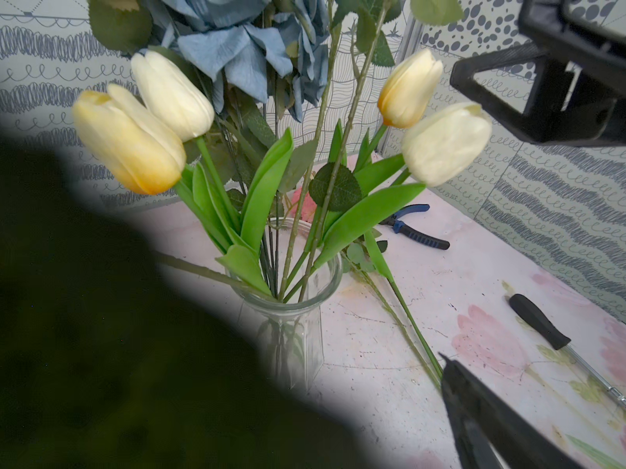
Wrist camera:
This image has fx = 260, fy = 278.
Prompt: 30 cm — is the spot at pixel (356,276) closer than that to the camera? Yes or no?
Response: No

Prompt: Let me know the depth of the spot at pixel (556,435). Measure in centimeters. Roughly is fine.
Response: 32 cm

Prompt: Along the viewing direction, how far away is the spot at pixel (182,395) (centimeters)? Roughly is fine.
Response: 29 cm

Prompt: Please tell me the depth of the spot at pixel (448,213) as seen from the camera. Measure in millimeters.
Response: 607 mm

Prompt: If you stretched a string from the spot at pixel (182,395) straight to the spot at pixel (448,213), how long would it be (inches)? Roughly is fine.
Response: 23 in

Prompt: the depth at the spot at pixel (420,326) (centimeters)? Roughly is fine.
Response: 40 cm

